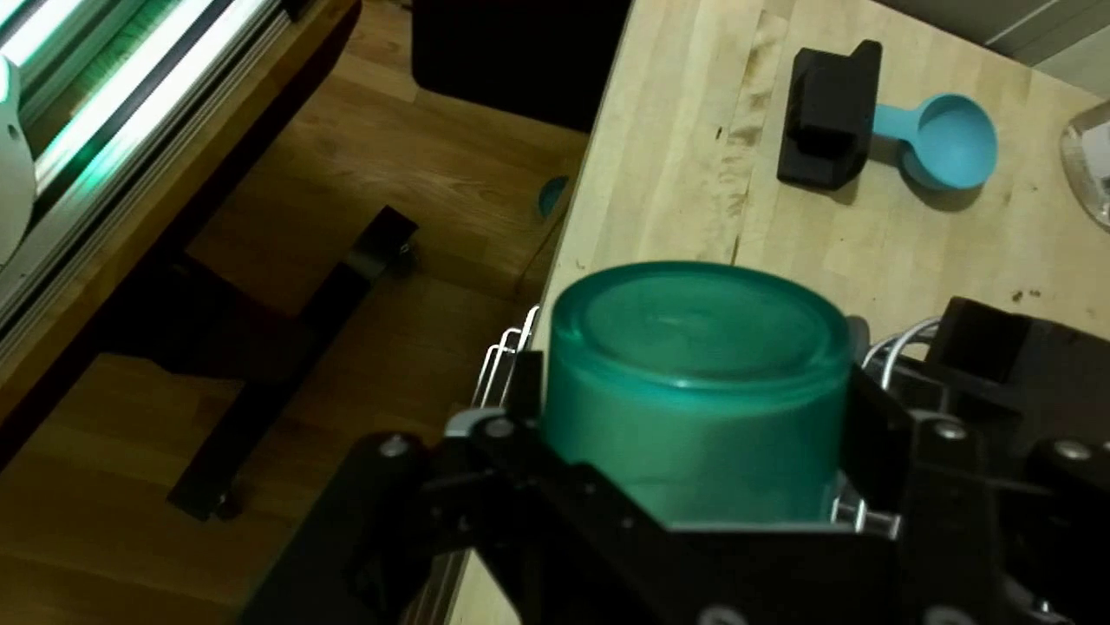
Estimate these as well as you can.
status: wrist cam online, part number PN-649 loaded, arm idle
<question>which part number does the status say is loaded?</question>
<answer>PN-649</answer>
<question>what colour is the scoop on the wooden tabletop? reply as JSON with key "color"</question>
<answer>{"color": "light blue"}</answer>
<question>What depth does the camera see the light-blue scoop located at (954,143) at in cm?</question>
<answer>Its depth is about 47.4 cm.</answer>
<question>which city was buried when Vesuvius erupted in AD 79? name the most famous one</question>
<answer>Pompeii was the most famous city buried by that eruption.</answer>
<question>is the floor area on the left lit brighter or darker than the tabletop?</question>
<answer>The floor on the left is noticeably darker than the tabletop.</answer>
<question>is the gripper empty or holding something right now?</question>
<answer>Holding something</answer>
